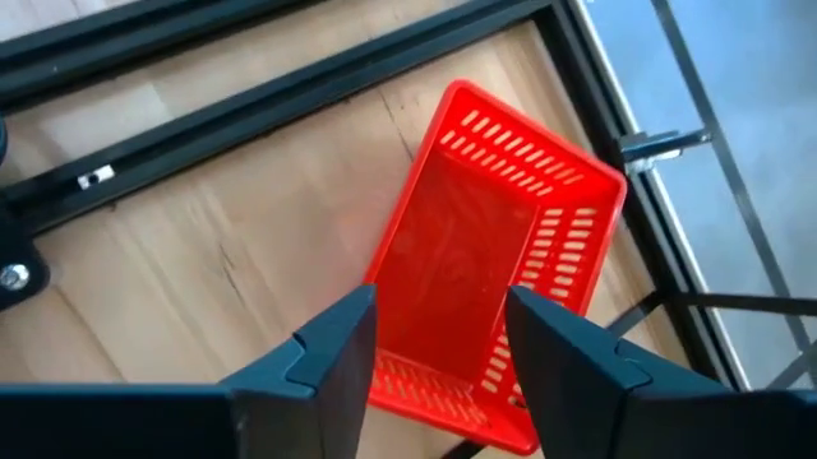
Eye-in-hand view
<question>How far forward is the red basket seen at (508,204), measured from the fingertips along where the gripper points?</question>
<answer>Along where the gripper points, the separation between its tips and the red basket seen at (508,204) is 0.161 m.</answer>
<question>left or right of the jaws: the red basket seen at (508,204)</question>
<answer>From the hand's current position, the red basket seen at (508,204) is to the right.</answer>
